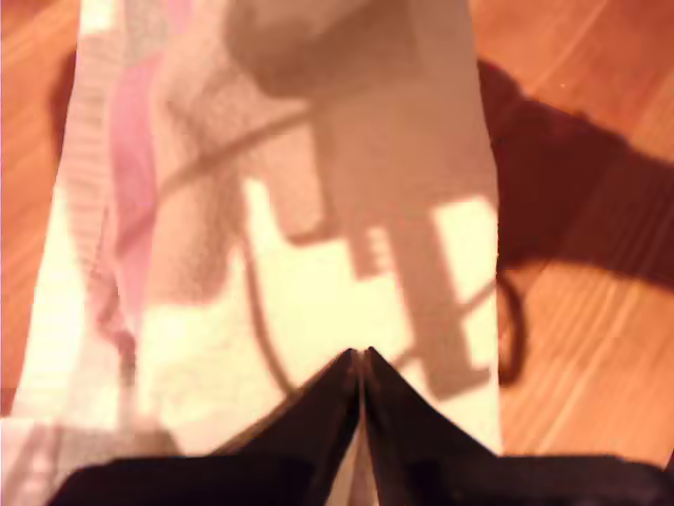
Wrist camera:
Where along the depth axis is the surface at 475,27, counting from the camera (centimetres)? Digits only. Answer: 19.7
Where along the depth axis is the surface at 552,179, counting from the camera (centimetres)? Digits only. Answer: 19.5
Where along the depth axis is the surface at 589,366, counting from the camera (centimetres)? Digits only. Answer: 18.3
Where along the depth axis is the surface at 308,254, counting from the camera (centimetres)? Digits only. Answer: 13.6
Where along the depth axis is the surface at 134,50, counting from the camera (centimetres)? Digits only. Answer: 14.5
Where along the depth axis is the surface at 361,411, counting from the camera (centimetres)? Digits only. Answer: 12.1
